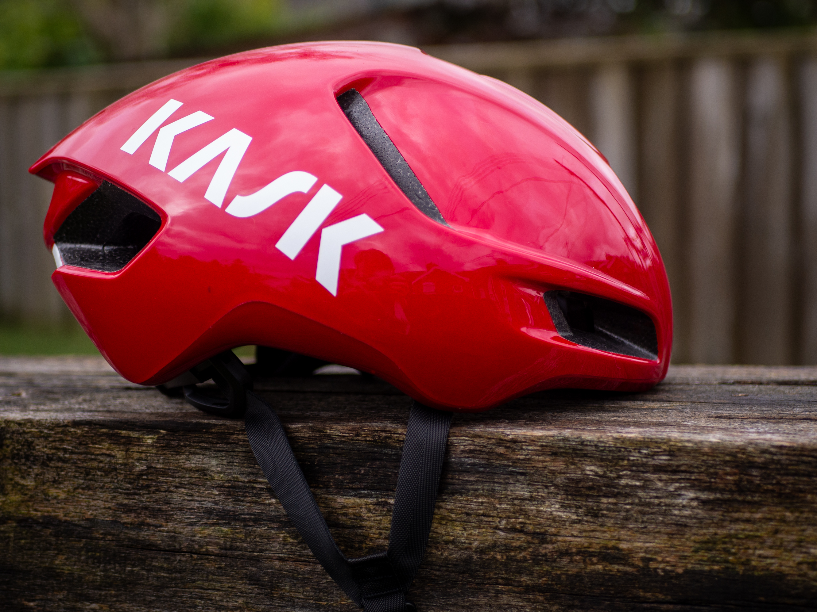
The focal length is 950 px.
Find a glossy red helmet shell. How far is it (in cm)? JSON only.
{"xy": [362, 231], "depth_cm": 39.5}
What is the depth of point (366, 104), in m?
0.432
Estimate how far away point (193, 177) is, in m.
0.411
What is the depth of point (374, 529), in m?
0.400
